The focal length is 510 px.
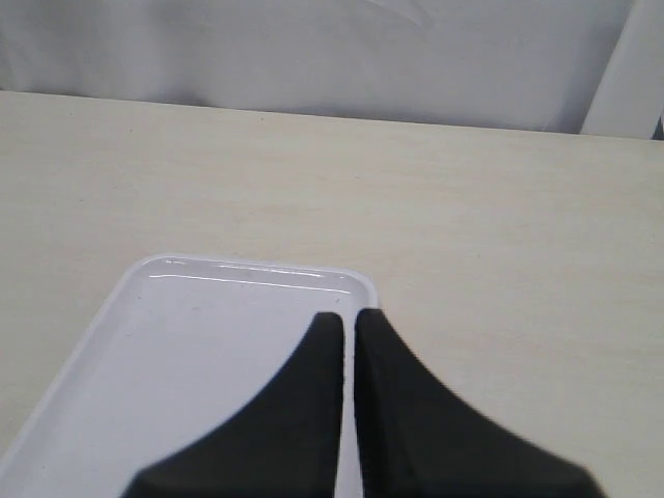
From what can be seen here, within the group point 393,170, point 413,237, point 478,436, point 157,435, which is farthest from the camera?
point 393,170

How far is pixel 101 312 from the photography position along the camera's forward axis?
0.375 metres

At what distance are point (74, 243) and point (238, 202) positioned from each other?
148mm

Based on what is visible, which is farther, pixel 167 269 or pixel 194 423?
pixel 167 269

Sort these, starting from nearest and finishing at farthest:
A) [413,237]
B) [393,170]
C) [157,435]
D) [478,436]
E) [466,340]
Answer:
[478,436] → [157,435] → [466,340] → [413,237] → [393,170]

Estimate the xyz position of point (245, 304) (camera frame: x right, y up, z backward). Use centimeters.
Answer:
(-6.7, -5.9, -39.9)

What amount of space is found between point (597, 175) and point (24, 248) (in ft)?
1.917

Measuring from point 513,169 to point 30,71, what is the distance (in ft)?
2.082

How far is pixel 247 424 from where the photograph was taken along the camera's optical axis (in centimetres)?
6.9

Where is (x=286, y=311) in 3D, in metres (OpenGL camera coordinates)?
(-0.034, -0.064, -0.395)

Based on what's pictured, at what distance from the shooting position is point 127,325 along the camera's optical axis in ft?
1.244

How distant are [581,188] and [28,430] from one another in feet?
1.784

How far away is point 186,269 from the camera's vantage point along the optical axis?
42.2cm

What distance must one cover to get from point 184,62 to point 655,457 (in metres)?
0.626

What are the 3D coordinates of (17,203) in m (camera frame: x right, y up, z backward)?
(-0.297, 0.024, -0.489)

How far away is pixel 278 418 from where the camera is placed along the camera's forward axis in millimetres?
71

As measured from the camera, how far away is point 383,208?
50.8 centimetres

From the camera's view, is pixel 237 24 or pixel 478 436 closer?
pixel 478 436

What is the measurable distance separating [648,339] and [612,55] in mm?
365

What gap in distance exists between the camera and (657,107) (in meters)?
0.627

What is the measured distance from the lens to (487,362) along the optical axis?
362 millimetres

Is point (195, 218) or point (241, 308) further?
point (195, 218)

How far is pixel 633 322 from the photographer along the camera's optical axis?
0.403 m
